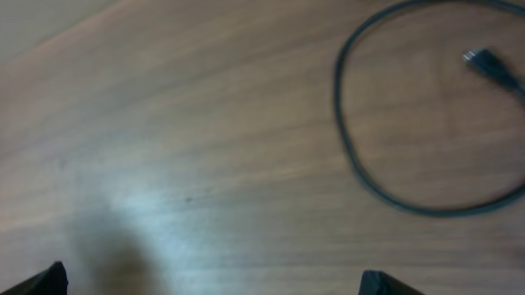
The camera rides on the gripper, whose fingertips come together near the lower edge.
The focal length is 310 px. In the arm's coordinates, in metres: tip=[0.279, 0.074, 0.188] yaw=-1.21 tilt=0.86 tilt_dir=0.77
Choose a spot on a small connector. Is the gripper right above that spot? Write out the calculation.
Small connector: pixel (483, 60)
Going straight down, the gripper lands at: (314, 282)
Error right in the picture ≈ 0.156 m
Error up in the picture ≈ 0.175 m
Picture right, in the arm's axes = (cos(yaw), sin(yaw)) = (cos(-1.21), sin(-1.21)) = (0.353, -0.936)
Picture up, in the arm's axes = (-sin(yaw), cos(yaw)) = (0.936, 0.353)
Move = error right · picture right + error up · picture up = 0.156 · (0.353, -0.936) + 0.175 · (0.936, 0.353) = (0.219, -0.084) m
New position = tip + move = (0.279, 0.074) + (0.219, -0.084) = (0.498, -0.010) m
Length of the move = √(0.219² + (-0.084)²) = 0.235 m
Lined up (within 0.02 m)? 0.235 ≥ 0.02, so no
